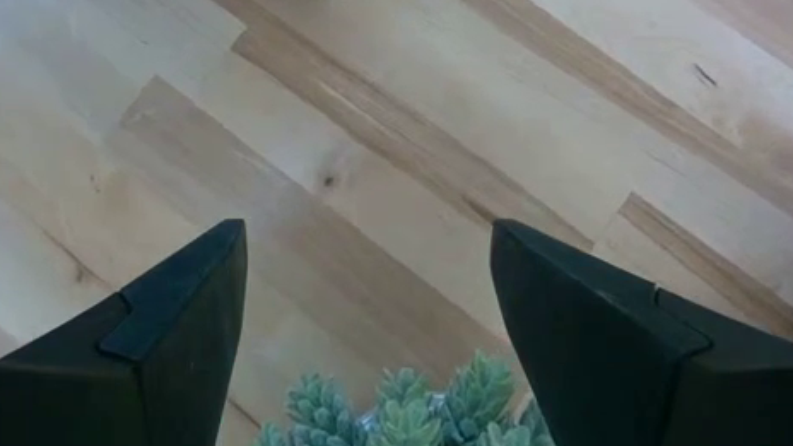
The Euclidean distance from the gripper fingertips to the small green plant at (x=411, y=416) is 2.5 in.
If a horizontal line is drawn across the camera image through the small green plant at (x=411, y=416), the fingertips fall above it.
